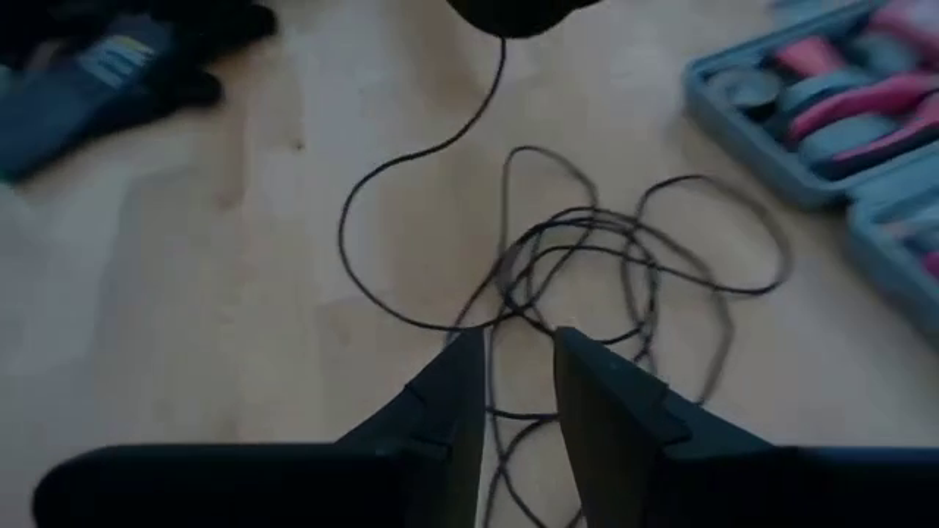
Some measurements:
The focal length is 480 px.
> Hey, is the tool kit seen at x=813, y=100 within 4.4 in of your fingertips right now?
No.
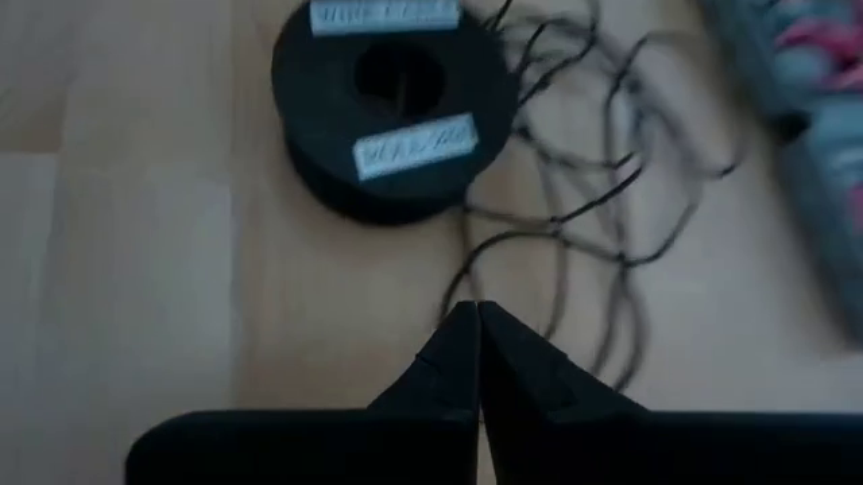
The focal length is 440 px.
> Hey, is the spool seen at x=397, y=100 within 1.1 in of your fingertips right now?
No.
